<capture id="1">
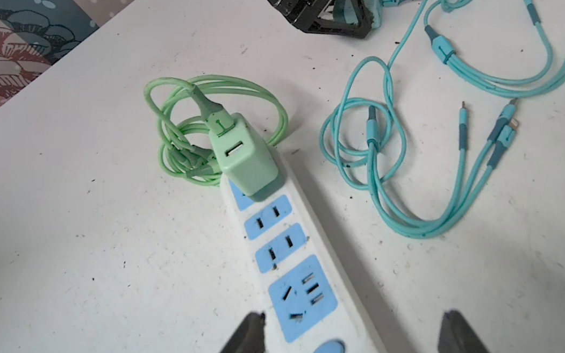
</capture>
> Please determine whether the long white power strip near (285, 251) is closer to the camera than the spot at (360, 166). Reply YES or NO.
YES.
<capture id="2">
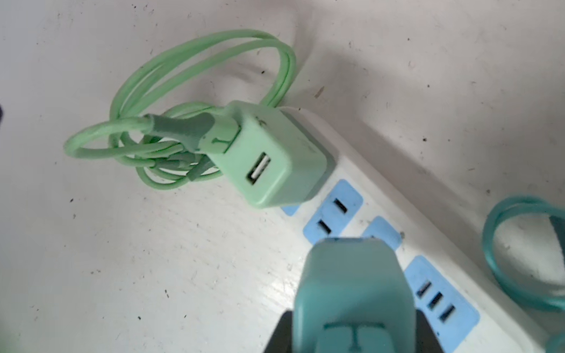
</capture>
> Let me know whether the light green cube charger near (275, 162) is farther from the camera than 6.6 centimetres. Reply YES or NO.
YES.
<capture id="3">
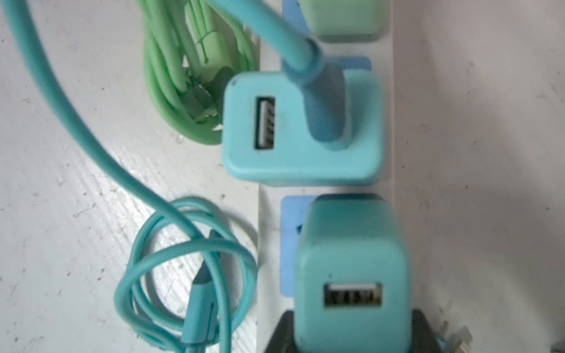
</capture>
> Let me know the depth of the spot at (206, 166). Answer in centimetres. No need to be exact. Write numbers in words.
Seventeen centimetres.
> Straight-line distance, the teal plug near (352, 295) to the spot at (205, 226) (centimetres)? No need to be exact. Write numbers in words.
Eleven centimetres.
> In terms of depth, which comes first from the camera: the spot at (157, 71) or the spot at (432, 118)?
The spot at (157, 71).
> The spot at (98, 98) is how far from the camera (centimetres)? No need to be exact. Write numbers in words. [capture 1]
Forty-eight centimetres.
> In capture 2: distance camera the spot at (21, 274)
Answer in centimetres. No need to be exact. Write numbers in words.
Thirty-four centimetres.
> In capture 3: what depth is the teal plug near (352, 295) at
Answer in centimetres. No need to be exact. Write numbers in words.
Eight centimetres.
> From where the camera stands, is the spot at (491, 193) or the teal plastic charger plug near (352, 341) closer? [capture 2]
The teal plastic charger plug near (352, 341).
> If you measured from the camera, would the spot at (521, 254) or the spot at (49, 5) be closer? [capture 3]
The spot at (521, 254).
